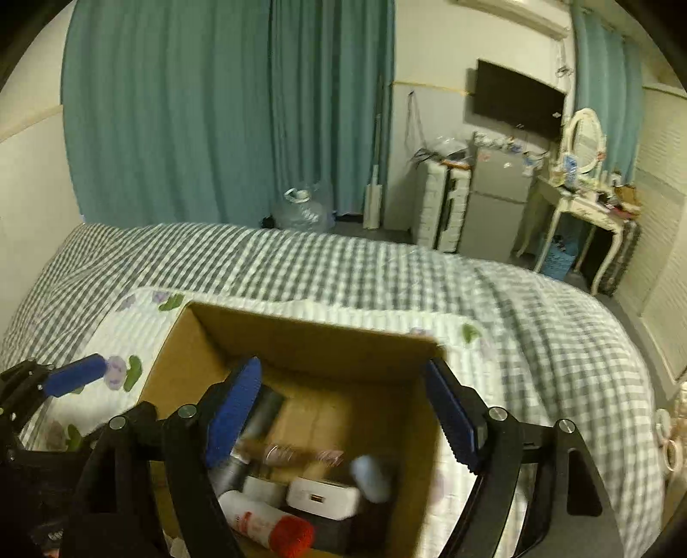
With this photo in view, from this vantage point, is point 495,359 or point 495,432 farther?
point 495,359

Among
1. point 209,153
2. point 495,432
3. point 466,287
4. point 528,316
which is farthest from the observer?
point 209,153

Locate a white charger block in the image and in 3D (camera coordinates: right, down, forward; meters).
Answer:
(322, 498), at (-0.015, 0.157, 0.151)

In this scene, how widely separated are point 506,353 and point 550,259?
1.74 metres

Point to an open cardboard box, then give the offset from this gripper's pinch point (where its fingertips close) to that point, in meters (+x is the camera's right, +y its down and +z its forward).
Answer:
(301, 339), offset (-0.036, 0.006, 0.086)

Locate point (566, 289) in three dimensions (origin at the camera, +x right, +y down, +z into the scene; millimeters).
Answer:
(418, 3, 363)

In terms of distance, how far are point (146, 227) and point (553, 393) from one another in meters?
0.86

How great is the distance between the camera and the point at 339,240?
17.87 inches

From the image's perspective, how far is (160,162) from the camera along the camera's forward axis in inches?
35.57

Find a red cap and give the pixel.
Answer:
[293,536]

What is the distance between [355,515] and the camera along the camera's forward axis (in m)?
0.15

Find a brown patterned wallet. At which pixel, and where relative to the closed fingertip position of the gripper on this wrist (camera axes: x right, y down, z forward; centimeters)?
(296, 455), offset (-4.5, 12.1, 8.1)

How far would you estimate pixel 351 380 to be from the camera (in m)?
0.26

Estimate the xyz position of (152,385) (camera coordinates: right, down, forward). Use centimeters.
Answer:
(-15.5, 7.9, 16.3)

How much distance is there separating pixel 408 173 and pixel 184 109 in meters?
1.55

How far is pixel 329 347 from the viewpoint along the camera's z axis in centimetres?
21.7

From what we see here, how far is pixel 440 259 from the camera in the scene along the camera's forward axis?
421 mm

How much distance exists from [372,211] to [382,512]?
2051 millimetres

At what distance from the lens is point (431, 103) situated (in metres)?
1.44

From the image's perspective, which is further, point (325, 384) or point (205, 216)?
point (205, 216)

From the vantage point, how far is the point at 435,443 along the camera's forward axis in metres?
0.14
